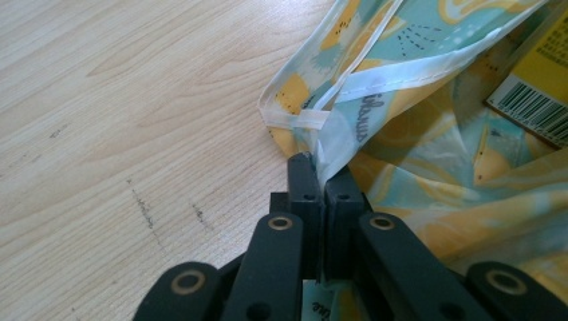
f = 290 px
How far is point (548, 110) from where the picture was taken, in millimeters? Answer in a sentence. In camera coordinates, point (548, 110) has a depth of 115mm.
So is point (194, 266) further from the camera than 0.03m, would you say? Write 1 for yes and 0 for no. 1
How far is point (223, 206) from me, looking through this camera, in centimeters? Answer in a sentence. Relative to the camera, point (223, 206) sits at a depth of 13.3cm.
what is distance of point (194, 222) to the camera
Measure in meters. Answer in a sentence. The distance between the lens and point (194, 222) is 0.132m.
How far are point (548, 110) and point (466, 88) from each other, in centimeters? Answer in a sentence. Measured point to point, point (548, 110) and point (466, 88) are 3.5cm apart.
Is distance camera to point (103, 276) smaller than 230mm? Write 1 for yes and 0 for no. 1
